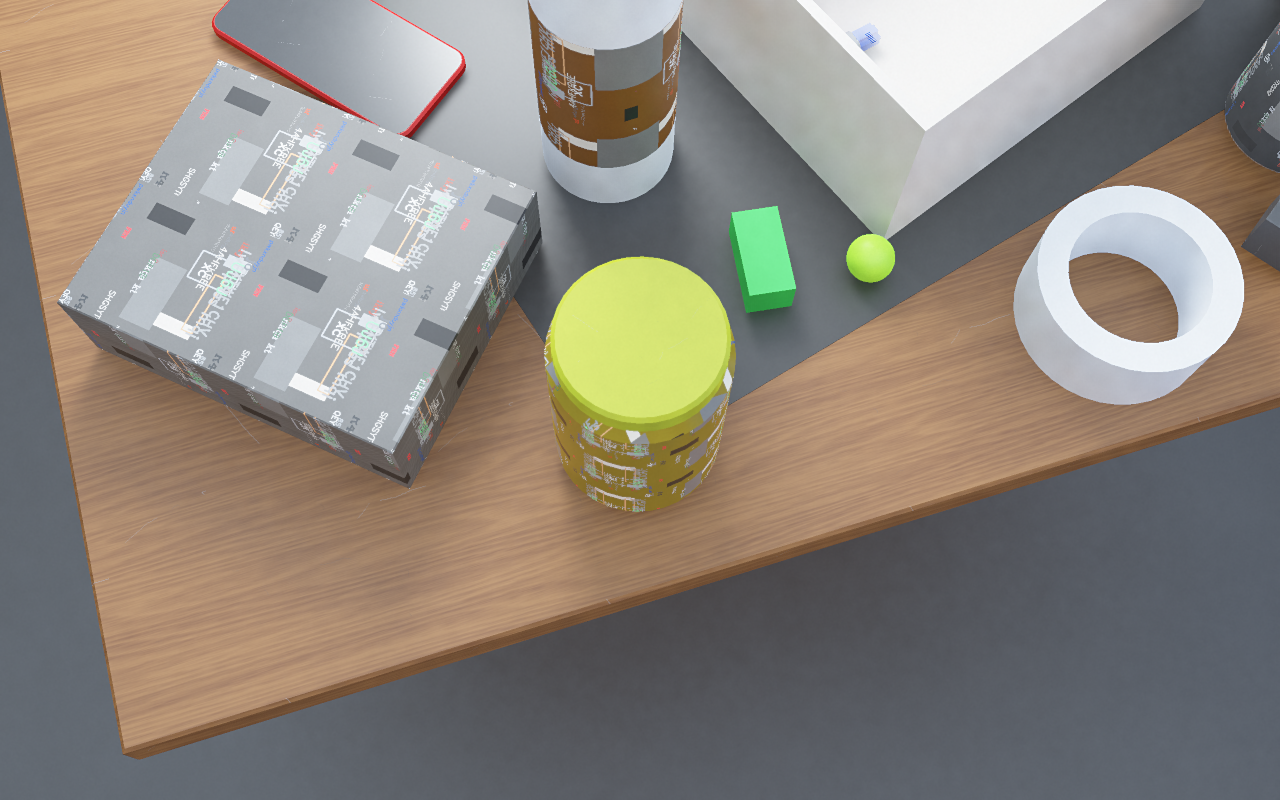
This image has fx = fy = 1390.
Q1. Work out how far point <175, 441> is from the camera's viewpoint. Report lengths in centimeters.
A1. 74.4

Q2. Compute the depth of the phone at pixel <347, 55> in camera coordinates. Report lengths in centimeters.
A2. 81.9

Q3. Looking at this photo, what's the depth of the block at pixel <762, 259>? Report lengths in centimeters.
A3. 76.0

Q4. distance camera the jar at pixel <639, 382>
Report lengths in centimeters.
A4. 61.3

